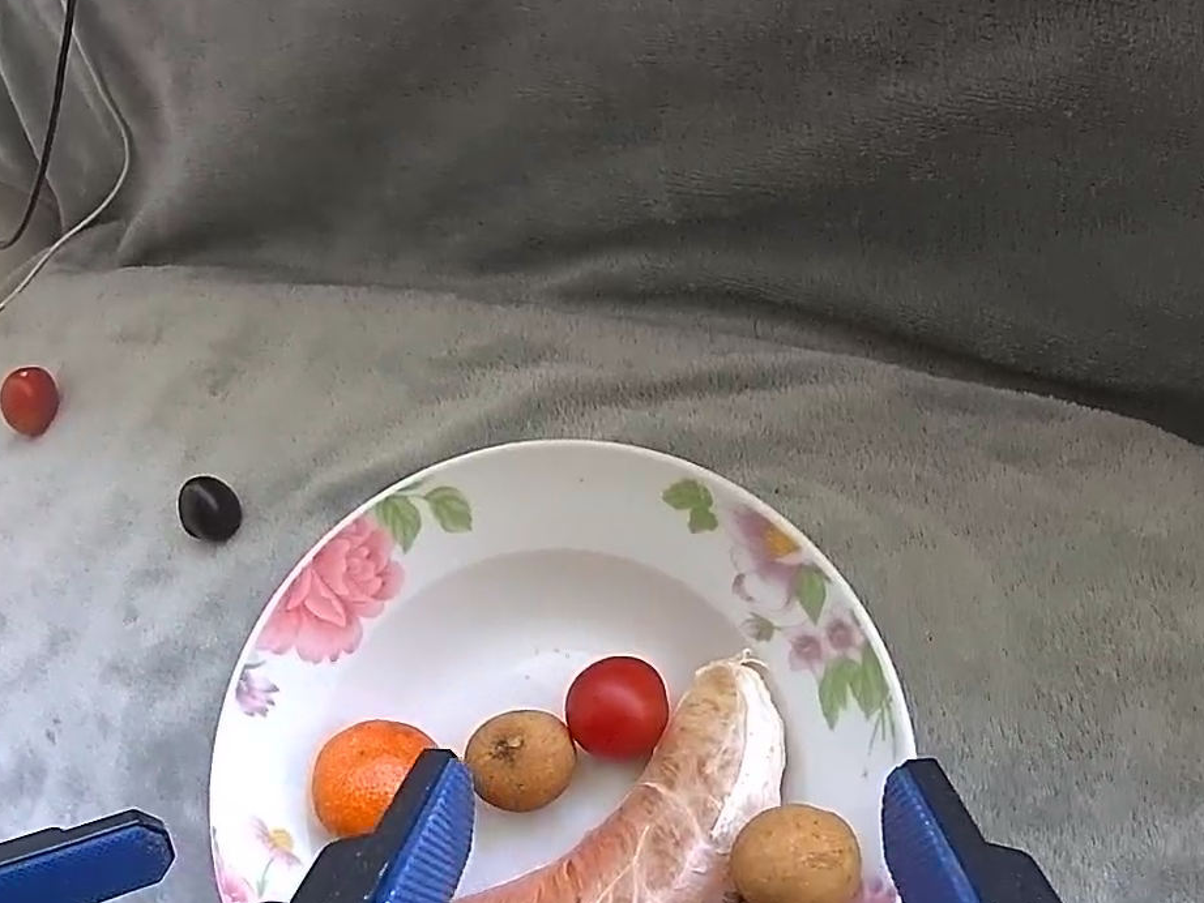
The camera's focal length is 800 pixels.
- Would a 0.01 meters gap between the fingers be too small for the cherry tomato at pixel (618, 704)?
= Yes.
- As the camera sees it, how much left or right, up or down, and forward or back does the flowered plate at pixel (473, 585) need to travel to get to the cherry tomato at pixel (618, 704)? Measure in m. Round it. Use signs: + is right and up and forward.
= [0.04, -0.03, -0.03]
